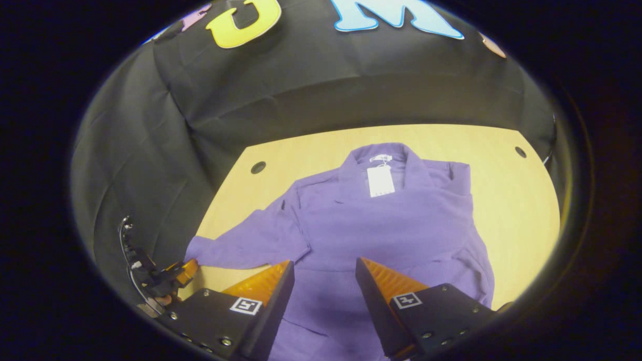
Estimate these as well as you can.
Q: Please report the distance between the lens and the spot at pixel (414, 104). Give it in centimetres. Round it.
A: ~40 centimetres
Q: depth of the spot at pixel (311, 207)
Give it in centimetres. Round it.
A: ~35 centimetres
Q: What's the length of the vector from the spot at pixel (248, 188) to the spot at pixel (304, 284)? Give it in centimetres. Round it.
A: ~35 centimetres
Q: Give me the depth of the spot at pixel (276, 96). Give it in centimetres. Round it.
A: ~45 centimetres
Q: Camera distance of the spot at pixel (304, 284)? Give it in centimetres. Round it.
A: ~22 centimetres
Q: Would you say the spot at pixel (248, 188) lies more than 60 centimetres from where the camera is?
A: no
